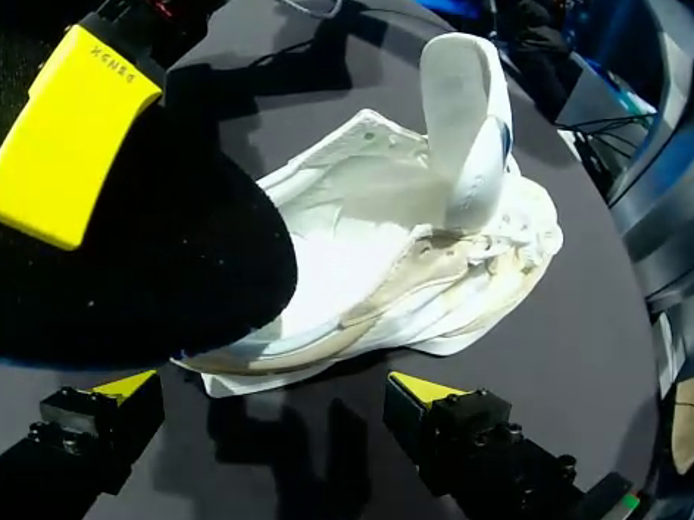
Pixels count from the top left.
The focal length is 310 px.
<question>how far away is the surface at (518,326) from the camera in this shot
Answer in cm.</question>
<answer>Roughly 21.6 centimetres.</answer>
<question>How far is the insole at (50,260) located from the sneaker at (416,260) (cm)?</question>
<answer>Roughly 10.2 centimetres.</answer>
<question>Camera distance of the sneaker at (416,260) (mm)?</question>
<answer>Roughly 106 millimetres.</answer>
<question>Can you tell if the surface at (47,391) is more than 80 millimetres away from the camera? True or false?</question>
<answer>True.</answer>
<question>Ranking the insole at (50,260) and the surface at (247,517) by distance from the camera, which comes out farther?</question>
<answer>The surface at (247,517).</answer>
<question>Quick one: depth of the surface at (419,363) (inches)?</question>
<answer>Roughly 7.7 inches.</answer>
